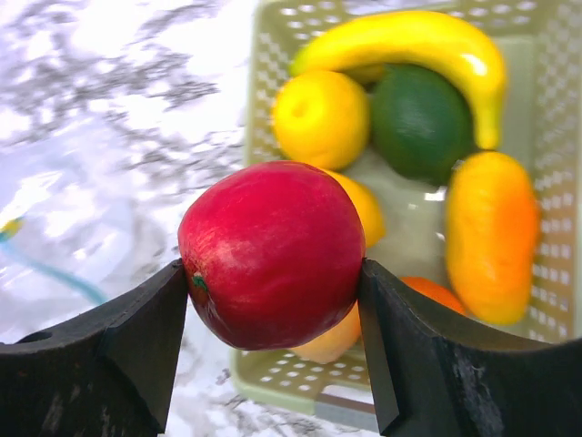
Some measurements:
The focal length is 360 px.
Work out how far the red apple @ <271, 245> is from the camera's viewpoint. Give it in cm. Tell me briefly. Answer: The red apple @ <271, 245> has a depth from the camera of 11.5 cm.
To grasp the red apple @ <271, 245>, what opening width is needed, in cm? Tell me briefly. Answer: A gripper closing on the red apple @ <271, 245> needs an opening of about 6.5 cm.
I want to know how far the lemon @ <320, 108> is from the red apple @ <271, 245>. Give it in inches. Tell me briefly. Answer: Going straight from the lemon @ <320, 108> to the red apple @ <271, 245> covers 6.3 in.
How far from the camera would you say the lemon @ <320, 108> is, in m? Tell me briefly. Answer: The lemon @ <320, 108> sits 0.249 m from the camera.
